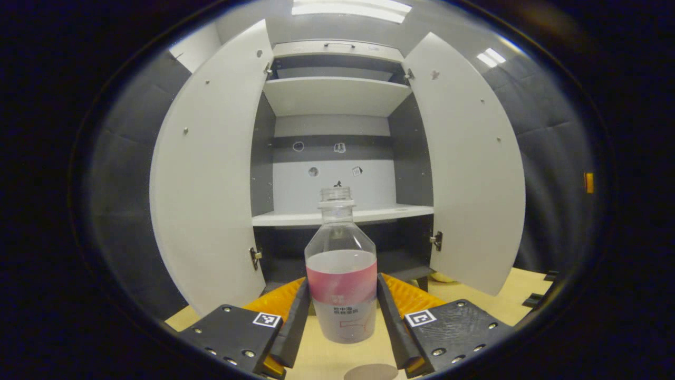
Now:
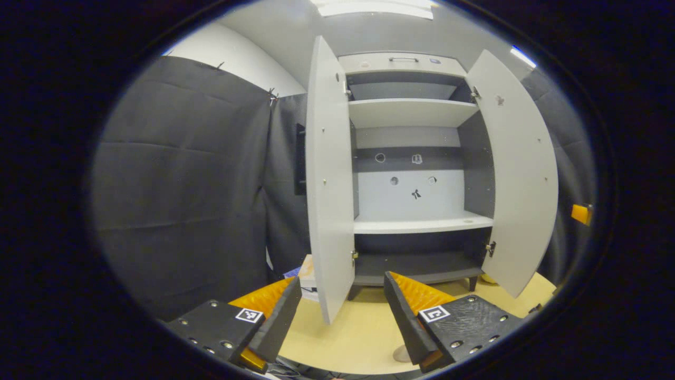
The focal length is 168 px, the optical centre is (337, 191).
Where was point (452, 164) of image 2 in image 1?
[380, 154]
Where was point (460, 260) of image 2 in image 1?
[401, 259]
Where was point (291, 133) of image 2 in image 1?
hidden
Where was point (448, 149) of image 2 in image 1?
[376, 138]
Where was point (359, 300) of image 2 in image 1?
hidden
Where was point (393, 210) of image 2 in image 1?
[312, 204]
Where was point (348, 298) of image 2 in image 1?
hidden
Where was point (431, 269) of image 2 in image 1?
hidden
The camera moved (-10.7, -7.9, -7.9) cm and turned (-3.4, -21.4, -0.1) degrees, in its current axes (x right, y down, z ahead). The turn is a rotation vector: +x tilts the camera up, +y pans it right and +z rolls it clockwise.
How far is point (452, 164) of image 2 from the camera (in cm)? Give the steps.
Same point in image 1: (380, 154)
Lens distortion: too large to triangulate
Depth ≈ 66.1 cm
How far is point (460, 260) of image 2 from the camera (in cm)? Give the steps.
Same point in image 1: (401, 259)
Lens distortion: too large to triangulate
Depth ≈ 49.7 cm
